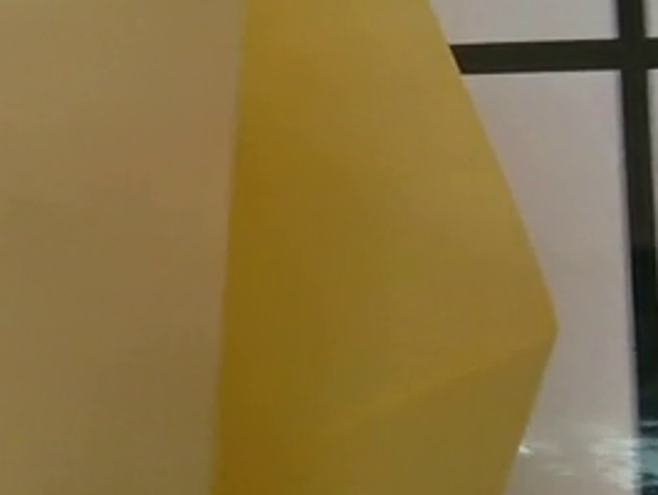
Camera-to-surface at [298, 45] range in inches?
4.8 inches
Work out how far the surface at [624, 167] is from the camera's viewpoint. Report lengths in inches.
4.8 inches
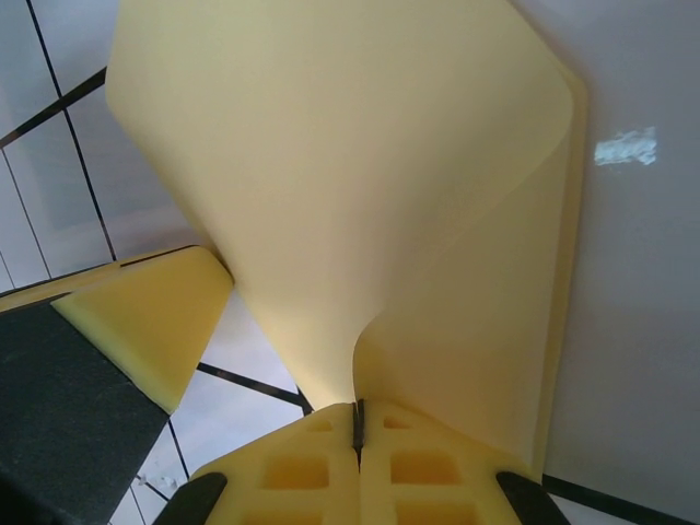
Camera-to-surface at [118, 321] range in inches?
3.6 inches
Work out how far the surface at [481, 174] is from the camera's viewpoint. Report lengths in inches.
2.6 inches
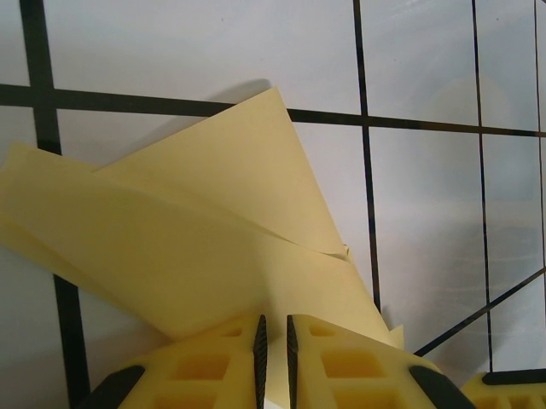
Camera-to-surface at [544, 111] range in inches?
9.8 inches
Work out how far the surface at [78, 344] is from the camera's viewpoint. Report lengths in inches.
2.7 inches
